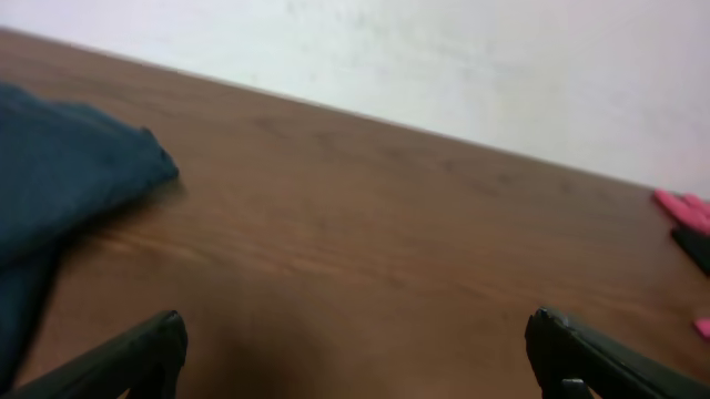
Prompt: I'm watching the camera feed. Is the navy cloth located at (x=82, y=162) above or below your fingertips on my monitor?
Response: Above.

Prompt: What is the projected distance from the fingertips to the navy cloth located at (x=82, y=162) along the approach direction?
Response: 16.0cm.

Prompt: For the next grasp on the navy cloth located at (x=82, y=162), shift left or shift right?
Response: Left.

